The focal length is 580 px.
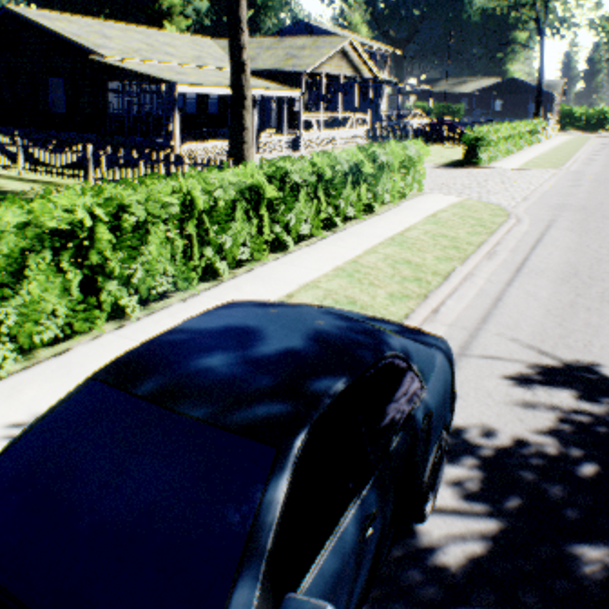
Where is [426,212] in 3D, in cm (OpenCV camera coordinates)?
(339, -261, 1593)

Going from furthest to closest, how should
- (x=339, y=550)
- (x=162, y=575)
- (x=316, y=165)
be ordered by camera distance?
(x=316, y=165) > (x=339, y=550) > (x=162, y=575)

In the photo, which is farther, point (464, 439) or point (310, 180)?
point (310, 180)

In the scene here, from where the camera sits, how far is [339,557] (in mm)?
2977

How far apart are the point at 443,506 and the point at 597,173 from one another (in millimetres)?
27138

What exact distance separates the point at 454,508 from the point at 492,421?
1.50 meters

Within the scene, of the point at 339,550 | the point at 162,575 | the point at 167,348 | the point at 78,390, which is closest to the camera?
the point at 162,575

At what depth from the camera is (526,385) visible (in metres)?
6.87

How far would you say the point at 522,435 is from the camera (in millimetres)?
5882

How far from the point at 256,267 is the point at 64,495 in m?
7.84

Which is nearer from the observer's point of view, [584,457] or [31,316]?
[584,457]

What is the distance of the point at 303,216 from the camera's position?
38.9ft

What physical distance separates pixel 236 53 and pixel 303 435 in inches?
579

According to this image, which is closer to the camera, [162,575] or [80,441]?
[162,575]

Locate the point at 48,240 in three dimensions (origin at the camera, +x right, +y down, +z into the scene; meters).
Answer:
(-2.87, -0.75, 6.40)

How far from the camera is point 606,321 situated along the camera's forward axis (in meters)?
8.86

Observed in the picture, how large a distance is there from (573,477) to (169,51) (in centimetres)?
2931

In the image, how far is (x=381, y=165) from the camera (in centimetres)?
1566

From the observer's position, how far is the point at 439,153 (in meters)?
34.8

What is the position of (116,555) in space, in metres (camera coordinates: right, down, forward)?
(-0.79, 1.03, 2.57)

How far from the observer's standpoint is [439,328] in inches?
330

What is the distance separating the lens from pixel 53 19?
26.1m

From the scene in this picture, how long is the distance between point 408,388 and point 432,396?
355 mm
